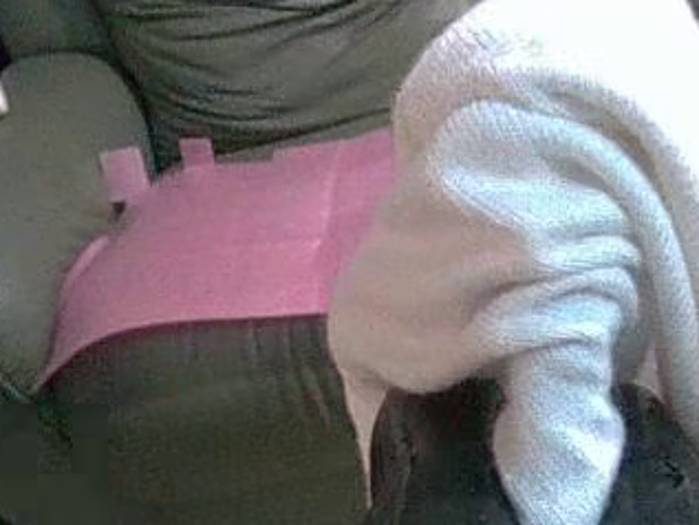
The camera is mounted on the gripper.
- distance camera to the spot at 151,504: 0.900 meters
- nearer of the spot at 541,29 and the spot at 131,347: the spot at 541,29
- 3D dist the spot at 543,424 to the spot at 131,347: 0.766 meters
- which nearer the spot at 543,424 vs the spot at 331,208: the spot at 543,424
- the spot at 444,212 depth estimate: 0.075 meters
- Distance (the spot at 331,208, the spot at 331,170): 0.083 meters
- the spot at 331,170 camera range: 0.987 meters
